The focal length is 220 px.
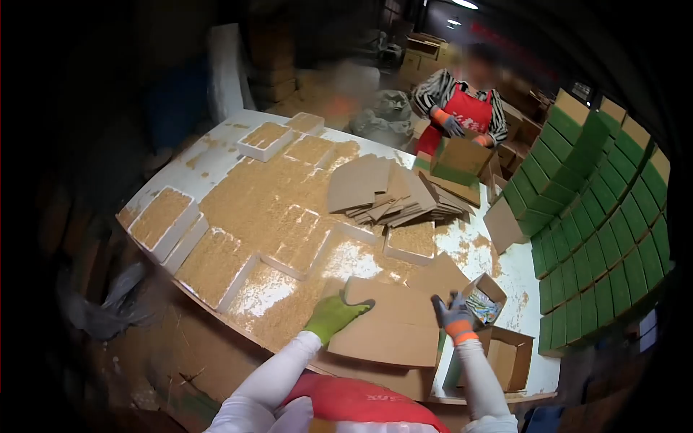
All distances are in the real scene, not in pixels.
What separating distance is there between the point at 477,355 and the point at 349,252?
574mm

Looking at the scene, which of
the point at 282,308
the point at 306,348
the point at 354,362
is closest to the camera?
the point at 306,348

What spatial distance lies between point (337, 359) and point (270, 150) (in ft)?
2.93

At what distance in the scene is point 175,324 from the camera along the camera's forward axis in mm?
1066

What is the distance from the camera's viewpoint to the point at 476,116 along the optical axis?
1.05 meters

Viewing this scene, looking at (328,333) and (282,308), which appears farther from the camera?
(282,308)

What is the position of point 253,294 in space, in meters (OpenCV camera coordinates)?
(-0.315, 0.281, 0.653)

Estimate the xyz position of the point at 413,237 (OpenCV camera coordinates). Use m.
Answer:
(0.251, 0.103, 0.817)

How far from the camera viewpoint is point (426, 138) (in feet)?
4.40

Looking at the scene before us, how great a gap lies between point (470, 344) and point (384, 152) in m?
1.10

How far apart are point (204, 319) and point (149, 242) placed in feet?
3.22

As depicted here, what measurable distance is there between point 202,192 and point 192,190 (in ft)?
0.23

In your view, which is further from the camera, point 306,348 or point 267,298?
point 267,298

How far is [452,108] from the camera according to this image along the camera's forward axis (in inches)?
42.41

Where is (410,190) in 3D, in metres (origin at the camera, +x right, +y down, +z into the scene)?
(0.233, -0.074, 0.795)

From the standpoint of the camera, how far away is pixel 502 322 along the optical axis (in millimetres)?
678

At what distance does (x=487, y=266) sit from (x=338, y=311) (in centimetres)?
80.3

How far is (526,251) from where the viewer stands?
0.95 meters

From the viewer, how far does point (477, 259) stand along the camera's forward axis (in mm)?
873

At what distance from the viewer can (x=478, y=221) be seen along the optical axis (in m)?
1.03

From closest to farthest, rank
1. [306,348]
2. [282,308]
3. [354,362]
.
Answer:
1. [306,348]
2. [354,362]
3. [282,308]

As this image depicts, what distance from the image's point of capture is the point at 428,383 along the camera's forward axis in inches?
19.52

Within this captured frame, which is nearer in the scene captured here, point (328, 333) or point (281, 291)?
point (328, 333)
